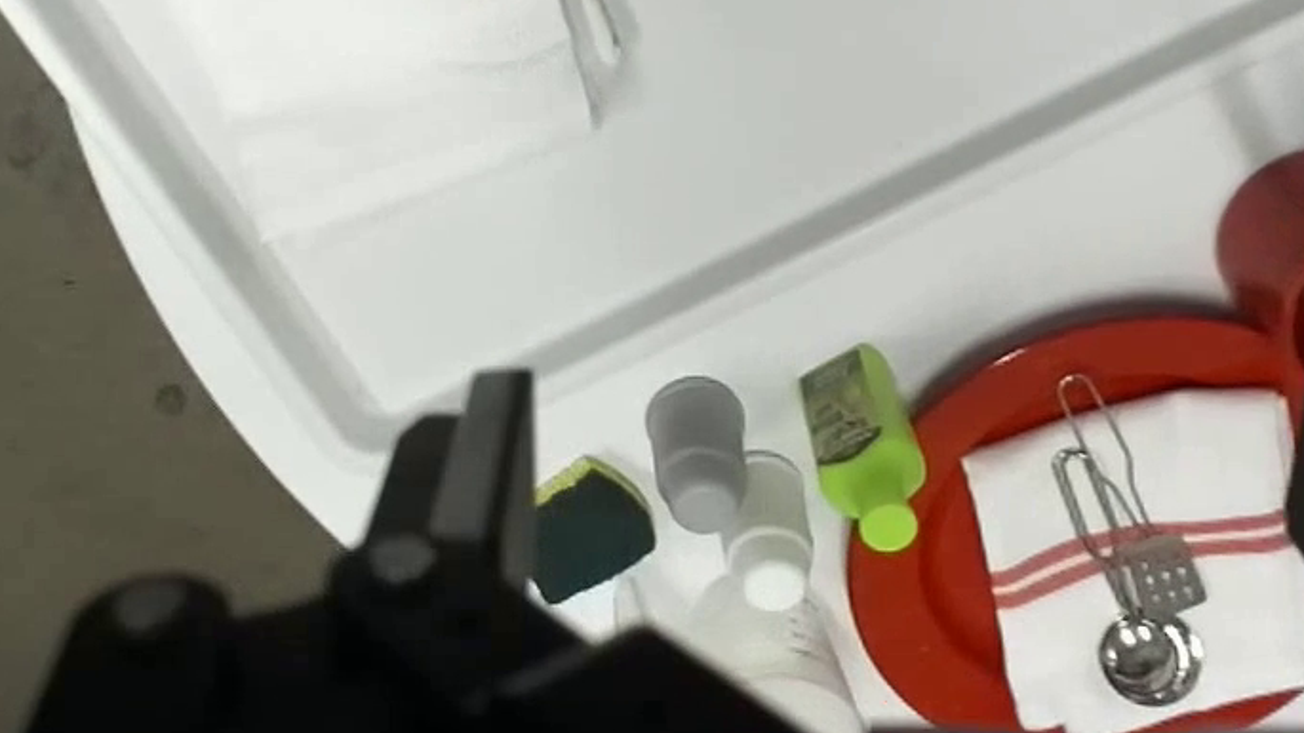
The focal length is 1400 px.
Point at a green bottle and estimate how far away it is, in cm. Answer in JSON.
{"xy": [865, 440], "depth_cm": 56.8}
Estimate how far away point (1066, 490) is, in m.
0.648
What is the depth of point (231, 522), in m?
1.498
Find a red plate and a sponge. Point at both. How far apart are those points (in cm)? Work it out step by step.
Red plate: at (901, 610), depth ≈ 67.8 cm
Sponge: at (591, 526), depth ≈ 65.6 cm
Gap in the image plane ≈ 15.6 cm
Depth gap = 67.8 − 65.6 = 2.2 cm
Distance = √(gap in the image plane² + depth gap²) = √(15.6² + 2.2²) = 15.8 cm
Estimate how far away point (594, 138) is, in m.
0.587
